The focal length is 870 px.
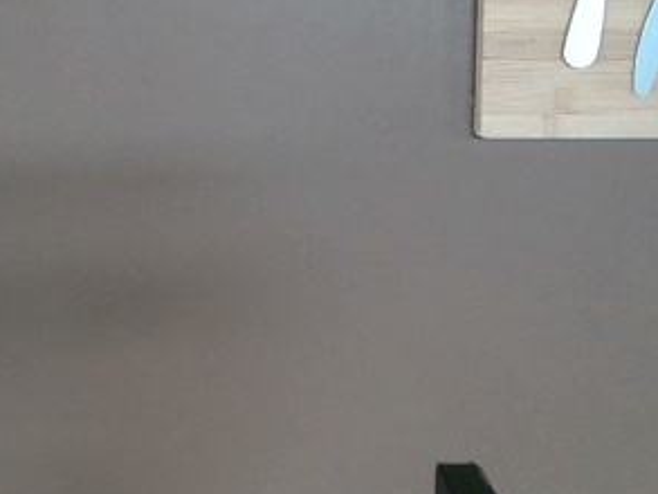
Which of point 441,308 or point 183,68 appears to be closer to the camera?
point 183,68

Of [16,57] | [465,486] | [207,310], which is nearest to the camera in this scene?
[465,486]

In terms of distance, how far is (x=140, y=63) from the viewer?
1.945 feet

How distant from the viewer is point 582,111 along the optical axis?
0.61m

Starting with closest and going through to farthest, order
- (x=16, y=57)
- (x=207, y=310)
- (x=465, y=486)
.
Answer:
(x=465, y=486), (x=16, y=57), (x=207, y=310)

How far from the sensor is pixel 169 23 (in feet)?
1.93

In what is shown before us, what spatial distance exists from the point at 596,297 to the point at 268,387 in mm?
247

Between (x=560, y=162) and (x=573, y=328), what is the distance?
4.83 inches

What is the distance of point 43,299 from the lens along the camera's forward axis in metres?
0.62

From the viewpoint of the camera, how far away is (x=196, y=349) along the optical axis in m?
0.64

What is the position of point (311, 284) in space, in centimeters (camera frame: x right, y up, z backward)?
(-1.4, -2.6, -63.8)

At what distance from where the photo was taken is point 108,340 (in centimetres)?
63.6

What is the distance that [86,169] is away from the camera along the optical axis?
23.86 inches

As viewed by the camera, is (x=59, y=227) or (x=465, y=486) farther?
(x=59, y=227)

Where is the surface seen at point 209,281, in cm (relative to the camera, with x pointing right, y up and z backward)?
(-8.7, -2.5, -63.2)

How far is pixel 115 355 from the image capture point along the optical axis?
639mm

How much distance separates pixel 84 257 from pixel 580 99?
1.200 feet

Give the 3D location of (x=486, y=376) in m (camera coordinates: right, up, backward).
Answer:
(0.113, -0.093, -0.664)

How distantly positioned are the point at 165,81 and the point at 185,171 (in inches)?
2.57

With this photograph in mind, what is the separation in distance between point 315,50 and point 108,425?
31.6 cm

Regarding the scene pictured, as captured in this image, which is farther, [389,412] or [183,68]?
[389,412]

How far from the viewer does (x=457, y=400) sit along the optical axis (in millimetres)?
666

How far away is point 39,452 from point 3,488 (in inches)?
1.61
